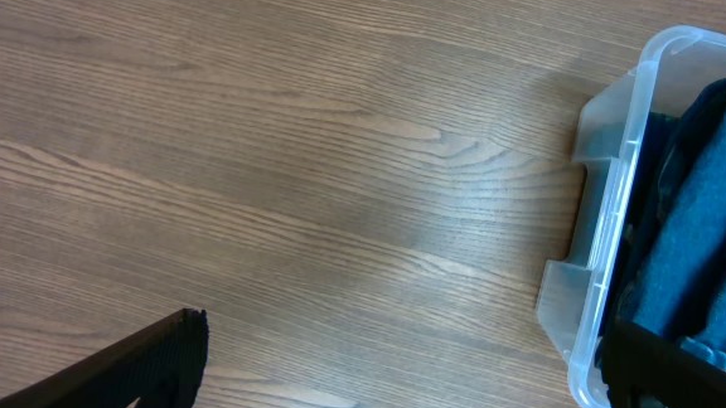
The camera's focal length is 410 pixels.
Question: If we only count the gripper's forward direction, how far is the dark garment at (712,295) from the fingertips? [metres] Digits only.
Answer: 0.142

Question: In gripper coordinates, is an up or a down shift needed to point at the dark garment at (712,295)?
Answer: down

